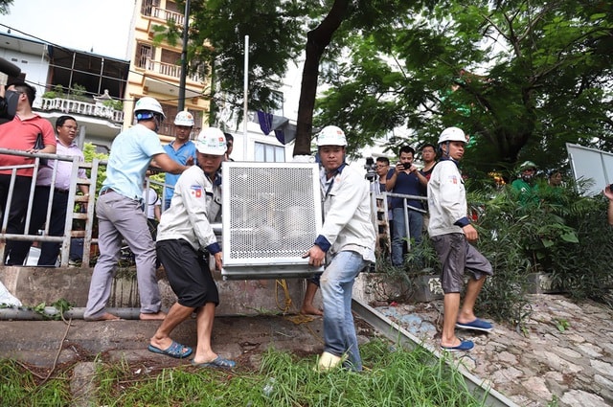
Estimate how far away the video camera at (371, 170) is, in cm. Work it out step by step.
Edge pixels: (368, 156), (371, 182)
Real span: about 39.3 cm
Span in the image = sqrt((371 - 368)^2 + (182 - 156)^2) = 26 px
Focal length: about 410 px
Depth = focal length * real span / span in the image = 410 * 39.3 / 26 = 619.7 cm
